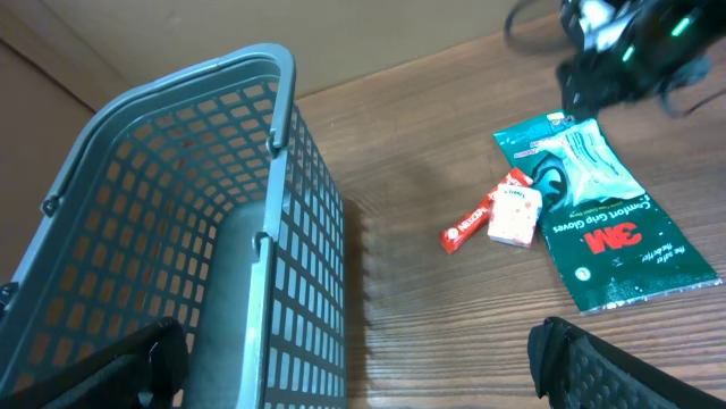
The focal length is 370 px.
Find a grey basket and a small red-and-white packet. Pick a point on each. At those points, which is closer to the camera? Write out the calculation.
Grey basket: pixel (193, 180), depth ≈ 58.5 cm
Small red-and-white packet: pixel (517, 200), depth ≈ 48.1 cm
Depths: 48.1 < 58.5
Closer to the camera: small red-and-white packet
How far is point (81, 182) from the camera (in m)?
0.436
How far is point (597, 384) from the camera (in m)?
0.073
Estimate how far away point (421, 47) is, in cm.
72.2
